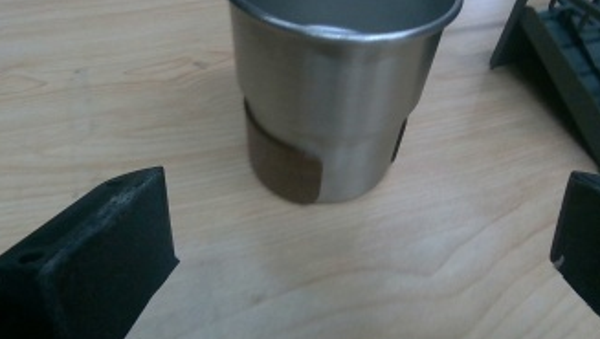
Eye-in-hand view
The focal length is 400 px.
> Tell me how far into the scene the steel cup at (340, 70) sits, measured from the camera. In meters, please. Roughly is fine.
0.11
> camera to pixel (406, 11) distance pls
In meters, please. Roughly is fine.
0.15
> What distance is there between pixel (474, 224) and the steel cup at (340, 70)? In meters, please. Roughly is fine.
0.10
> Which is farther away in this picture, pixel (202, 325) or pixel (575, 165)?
pixel (575, 165)
